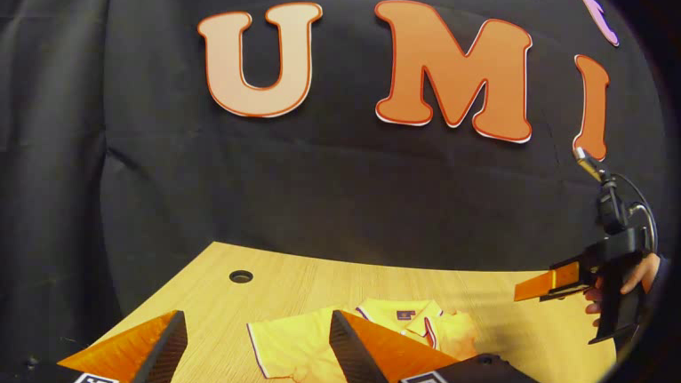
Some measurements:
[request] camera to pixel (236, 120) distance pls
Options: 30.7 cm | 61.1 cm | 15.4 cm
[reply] 61.1 cm
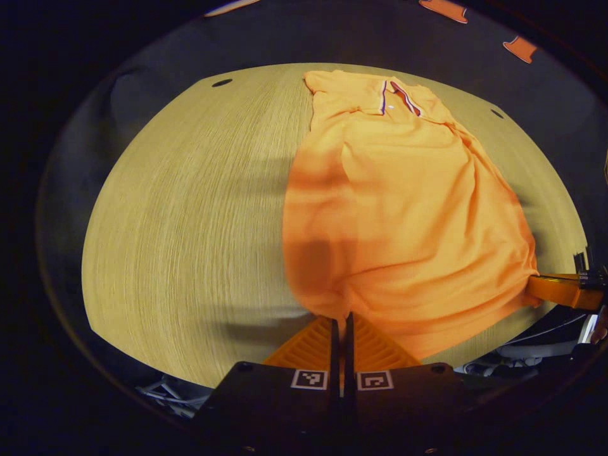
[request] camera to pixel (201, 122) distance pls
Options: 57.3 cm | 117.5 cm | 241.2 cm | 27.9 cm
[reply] 27.9 cm
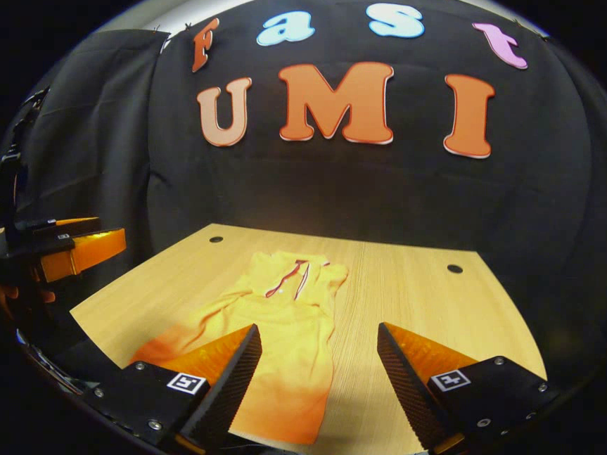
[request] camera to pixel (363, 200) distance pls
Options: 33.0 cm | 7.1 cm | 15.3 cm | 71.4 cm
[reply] 71.4 cm
